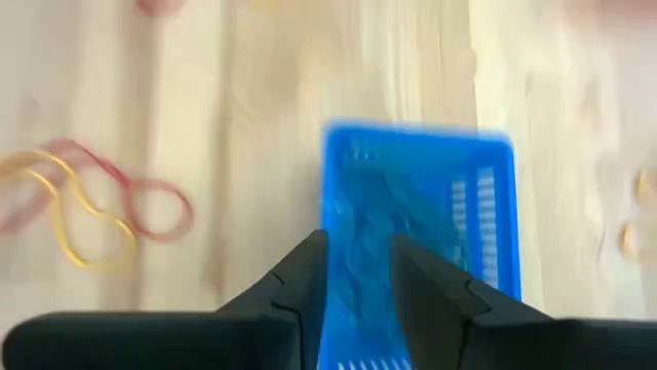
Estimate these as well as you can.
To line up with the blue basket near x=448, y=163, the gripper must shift right.
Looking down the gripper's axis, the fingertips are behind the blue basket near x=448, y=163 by 11.4 cm.
